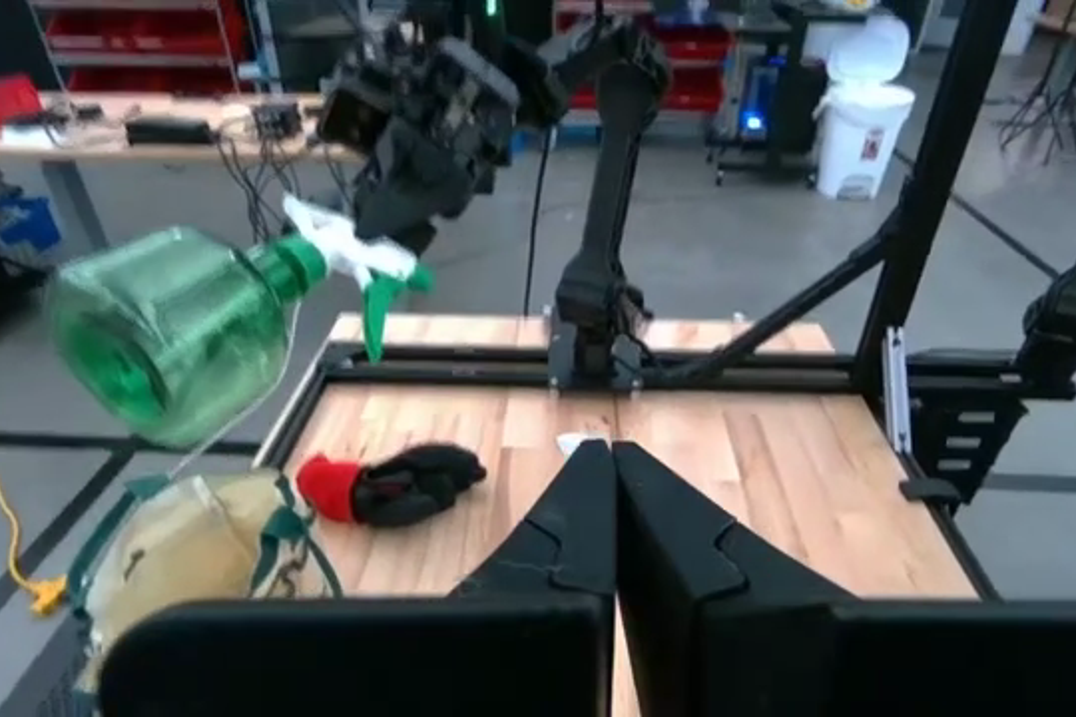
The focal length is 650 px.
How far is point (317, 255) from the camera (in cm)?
33.9
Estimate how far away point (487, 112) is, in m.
0.394
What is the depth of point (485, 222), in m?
3.534
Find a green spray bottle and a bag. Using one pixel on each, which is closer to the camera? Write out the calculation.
Green spray bottle: pixel (170, 305), depth ≈ 25.6 cm
Bag: pixel (210, 536), depth ≈ 54.7 cm
Compare the depths: 25.6 < 54.7
Answer: green spray bottle
